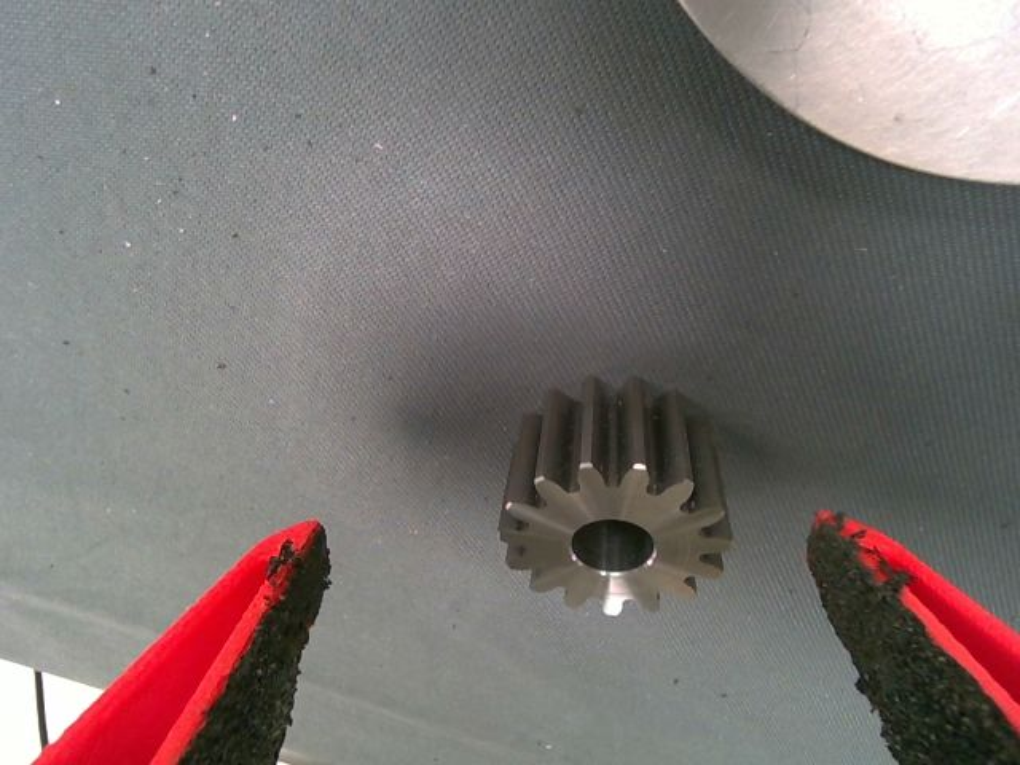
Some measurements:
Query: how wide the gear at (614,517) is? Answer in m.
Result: About 0.039 metres, judging by the image.
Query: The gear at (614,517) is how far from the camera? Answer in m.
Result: 0.105 metres.
